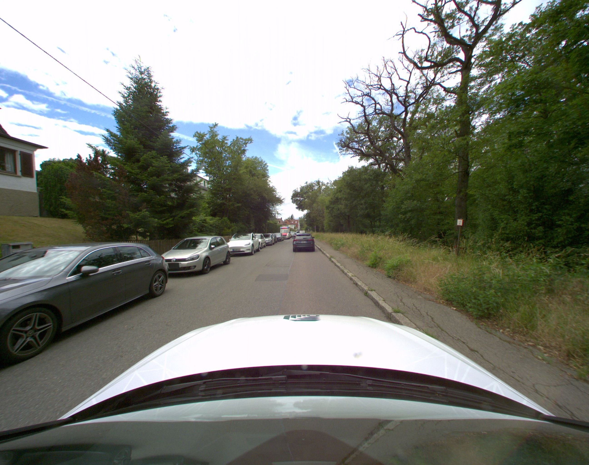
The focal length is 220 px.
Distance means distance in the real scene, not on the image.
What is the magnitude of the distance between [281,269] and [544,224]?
986 centimetres

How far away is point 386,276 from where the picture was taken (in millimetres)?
6990

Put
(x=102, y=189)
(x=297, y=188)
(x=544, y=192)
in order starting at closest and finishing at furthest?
1. (x=544, y=192)
2. (x=102, y=189)
3. (x=297, y=188)

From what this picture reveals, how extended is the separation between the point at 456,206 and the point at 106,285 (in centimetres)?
1712

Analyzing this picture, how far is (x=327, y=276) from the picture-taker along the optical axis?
7451 millimetres

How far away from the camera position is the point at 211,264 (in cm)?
929

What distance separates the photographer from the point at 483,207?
351 inches

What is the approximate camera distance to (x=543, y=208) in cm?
714

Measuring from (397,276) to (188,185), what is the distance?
11.4 m

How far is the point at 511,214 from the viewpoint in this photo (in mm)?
8013

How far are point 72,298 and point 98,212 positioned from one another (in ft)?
28.5

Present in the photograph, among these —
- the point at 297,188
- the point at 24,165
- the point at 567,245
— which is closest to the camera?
the point at 567,245

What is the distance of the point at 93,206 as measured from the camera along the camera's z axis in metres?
9.73

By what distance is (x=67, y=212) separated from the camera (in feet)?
38.0

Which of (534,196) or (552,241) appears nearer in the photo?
(552,241)

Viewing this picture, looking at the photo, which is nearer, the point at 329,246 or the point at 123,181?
the point at 123,181

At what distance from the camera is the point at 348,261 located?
398 inches

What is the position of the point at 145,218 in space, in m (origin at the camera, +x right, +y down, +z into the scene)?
(-6.83, -0.57, 9.85)

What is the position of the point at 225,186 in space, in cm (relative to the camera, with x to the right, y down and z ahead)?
(-772, -460, 2321)

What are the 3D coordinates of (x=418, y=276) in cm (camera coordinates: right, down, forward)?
(304, 115, 558)

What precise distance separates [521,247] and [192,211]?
14.4 meters

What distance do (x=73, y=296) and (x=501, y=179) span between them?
12.1 metres

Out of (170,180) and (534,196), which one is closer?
(534,196)
